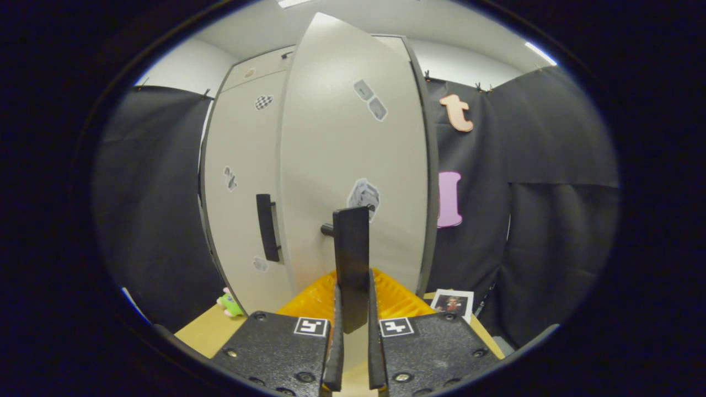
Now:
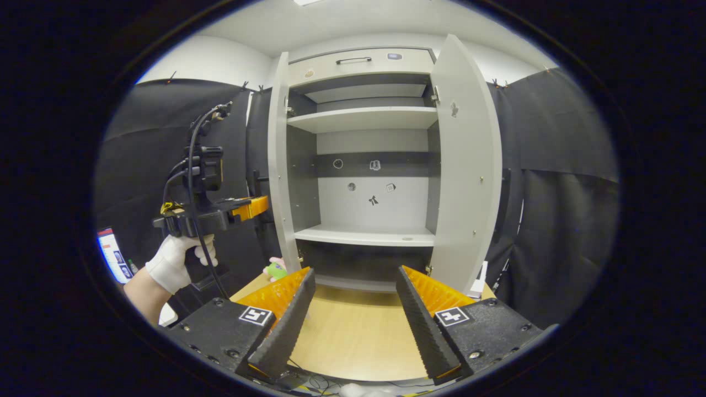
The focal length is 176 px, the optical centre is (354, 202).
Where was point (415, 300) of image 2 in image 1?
on the gripper
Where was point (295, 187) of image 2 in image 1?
hidden
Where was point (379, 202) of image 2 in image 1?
hidden
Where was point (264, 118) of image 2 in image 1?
hidden
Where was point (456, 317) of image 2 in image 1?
on the gripper
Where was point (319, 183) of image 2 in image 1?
hidden
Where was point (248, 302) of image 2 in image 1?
on the gripper
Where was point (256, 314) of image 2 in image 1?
on the gripper
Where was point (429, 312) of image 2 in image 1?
on the gripper
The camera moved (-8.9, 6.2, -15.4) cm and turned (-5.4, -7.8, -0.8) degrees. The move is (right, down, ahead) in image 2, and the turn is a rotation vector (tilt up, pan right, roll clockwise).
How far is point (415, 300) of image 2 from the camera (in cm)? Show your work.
In image 1: it moves with the camera, so can't triangulate
Estimated depth ≈ 9.2 cm
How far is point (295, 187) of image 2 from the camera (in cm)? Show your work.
In image 1: hidden, so can't triangulate
Estimated depth ≈ 61.2 cm
